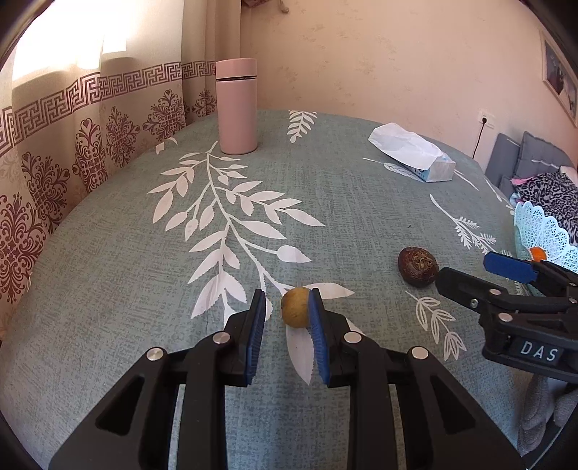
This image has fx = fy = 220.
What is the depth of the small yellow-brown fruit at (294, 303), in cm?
14.0
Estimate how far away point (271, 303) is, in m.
0.16
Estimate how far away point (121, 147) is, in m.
0.35
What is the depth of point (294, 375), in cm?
11.8
